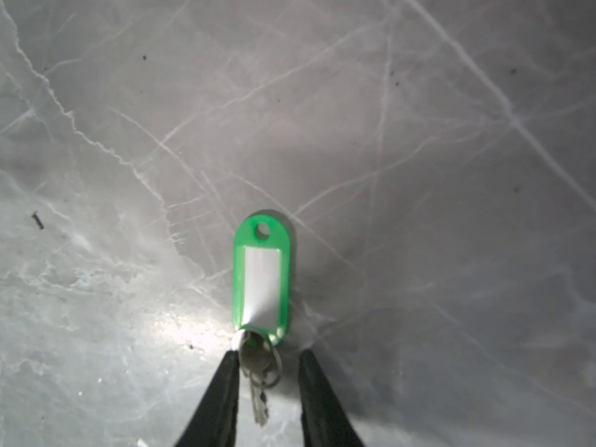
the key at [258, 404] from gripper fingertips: 2 centimeters
